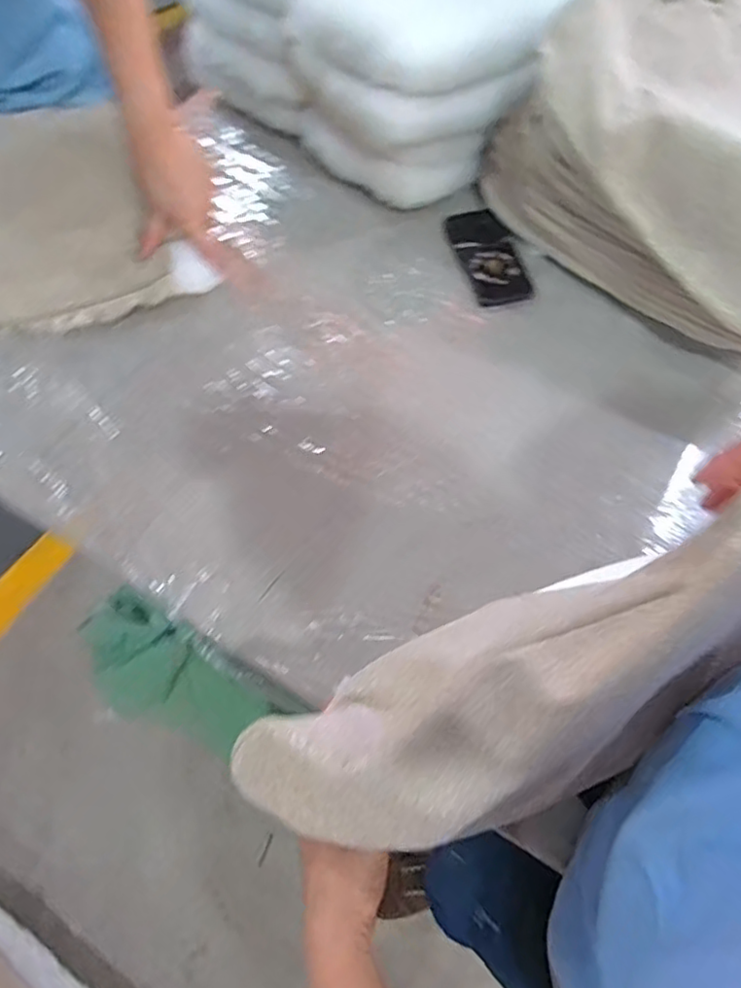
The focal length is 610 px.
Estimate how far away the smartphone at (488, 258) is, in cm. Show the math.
Edge pixels: (469, 211), (505, 305)
Actual size parallel to the image plane: about 13.9 cm
Apparent size = sqrt((505 - 469)^2 + (305 - 211)^2) = 101 px
Distance = focal length * actual size / apparent size = 610 * 13.9 / 101 = 84.0 cm
